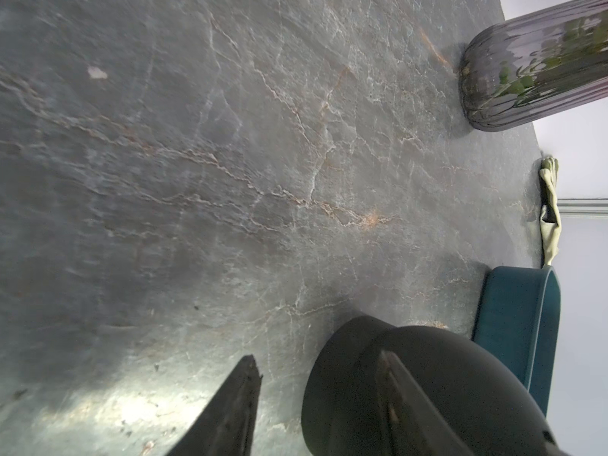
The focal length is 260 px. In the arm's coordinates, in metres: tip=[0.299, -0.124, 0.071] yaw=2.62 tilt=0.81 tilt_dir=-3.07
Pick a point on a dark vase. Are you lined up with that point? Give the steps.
Dark vase: pixel (564, 56)
Going straight down, the gripper lands at: (244, 322)
Offset right in the picture ≈ 0.260 m
Offset up in the picture ≈ 0.183 m
Picture right, in the arm's axes = (cos(yaw), sin(yaw)) = (cos(2.62), sin(2.62)) = (-0.867, 0.498)
Picture up, in the arm's axes = (-sin(yaw), cos(yaw)) = (-0.498, -0.867)
Move = offset right · picture right + offset up · picture up = 0.260 · (-0.867, 0.498) + 0.183 · (-0.498, -0.867) = (-0.317, -0.029) m
New position = tip + move = (0.299, -0.124) + (-0.317, -0.029) = (-0.018, -0.153) m
Distance to move = √((-0.317)² + (-0.029)²) = 0.318 m
Lined up (within 0.02 m)? 0.318 ≥ 0.02, so no
